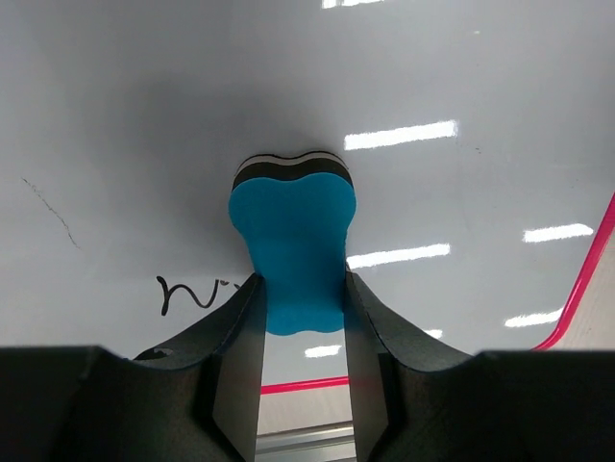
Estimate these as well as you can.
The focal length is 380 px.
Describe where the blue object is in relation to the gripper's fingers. The lower part of the blue object is between the two dark gripper fingers.
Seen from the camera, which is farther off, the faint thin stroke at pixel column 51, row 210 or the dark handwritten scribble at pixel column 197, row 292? dark handwritten scribble
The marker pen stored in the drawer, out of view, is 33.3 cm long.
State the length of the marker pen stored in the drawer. 33.3 cm
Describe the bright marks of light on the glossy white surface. The glossy white surface shows several short, bright white streaks of reflected light.
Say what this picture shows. A dark two-fingered gripper is at a blue eraser against a glossy white board with a pinkish-red edge and some black handwriting.
